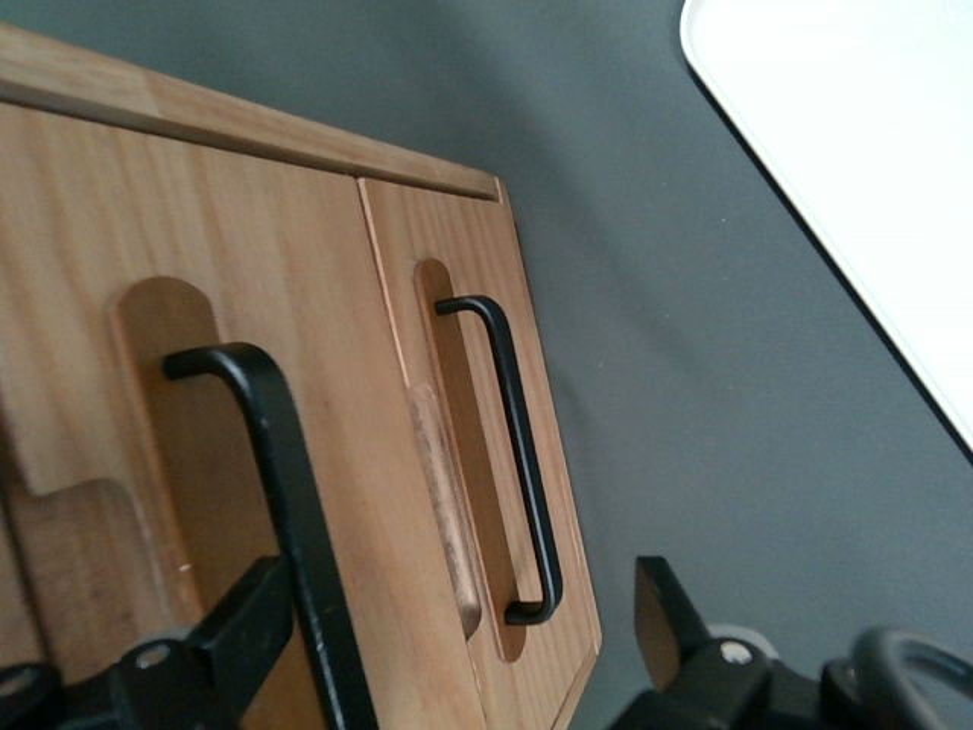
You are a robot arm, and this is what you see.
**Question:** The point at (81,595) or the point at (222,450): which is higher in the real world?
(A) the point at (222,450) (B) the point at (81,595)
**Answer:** (B) the point at (81,595)

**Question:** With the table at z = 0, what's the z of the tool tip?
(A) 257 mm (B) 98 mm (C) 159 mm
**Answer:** (A) 257 mm

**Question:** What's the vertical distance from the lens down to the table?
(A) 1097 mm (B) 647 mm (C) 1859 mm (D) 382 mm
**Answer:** (D) 382 mm

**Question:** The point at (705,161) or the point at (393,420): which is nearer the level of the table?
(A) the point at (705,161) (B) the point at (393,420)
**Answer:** (A) the point at (705,161)

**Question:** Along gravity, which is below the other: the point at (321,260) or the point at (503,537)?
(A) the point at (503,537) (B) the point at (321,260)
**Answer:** (A) the point at (503,537)

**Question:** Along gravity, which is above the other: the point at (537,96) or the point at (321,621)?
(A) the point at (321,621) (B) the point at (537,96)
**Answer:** (A) the point at (321,621)

